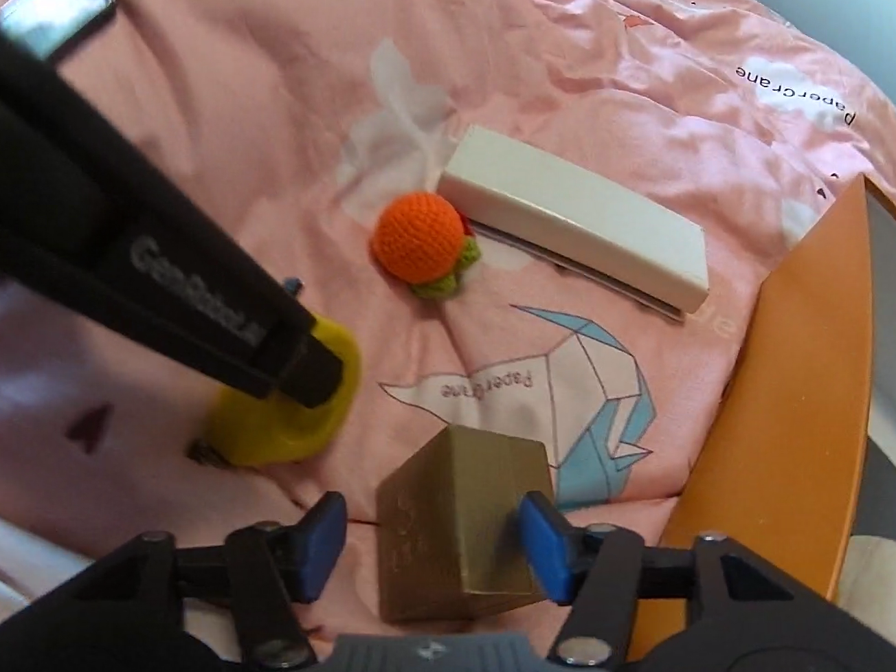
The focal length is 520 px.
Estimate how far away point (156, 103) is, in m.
0.154
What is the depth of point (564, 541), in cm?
10.0
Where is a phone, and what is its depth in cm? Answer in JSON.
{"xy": [66, 13], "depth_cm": 12.3}
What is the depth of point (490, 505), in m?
0.140
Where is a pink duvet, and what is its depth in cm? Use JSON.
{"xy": [303, 72], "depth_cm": 19.8}
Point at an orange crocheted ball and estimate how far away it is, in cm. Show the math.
Location: (417, 240)
Edges: (379, 219), (459, 255)
Size in the image = sqrt((459 - 379)^2 + (255 - 219)^2) = 88 px
Physical size ≈ 4.0 cm
Distance = focal length * physical size / size in the image = 520 * 4.0 / 88 = 23.6 cm
